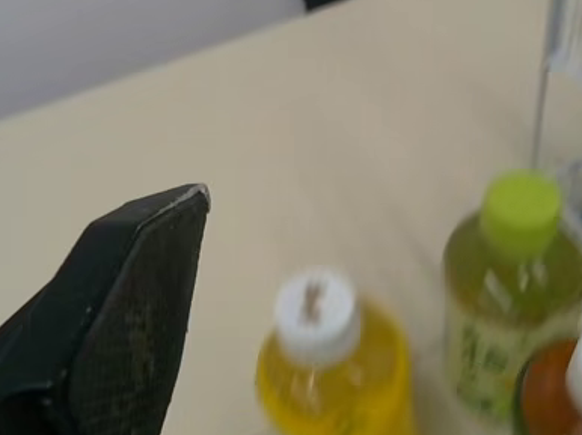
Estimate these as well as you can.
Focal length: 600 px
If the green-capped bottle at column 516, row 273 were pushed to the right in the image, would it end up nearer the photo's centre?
No.
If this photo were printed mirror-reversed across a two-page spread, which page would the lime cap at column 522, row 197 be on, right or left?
Left.
